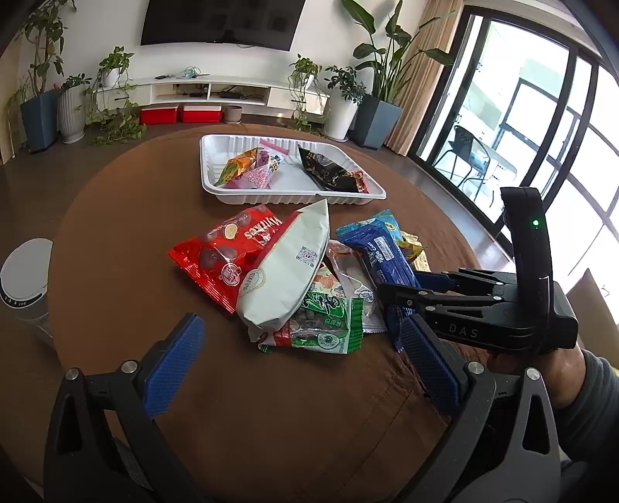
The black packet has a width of 4.7 centimeters.
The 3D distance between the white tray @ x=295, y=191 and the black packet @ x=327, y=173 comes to 10.4 centimeters.
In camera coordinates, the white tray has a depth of 31.6 centimeters.
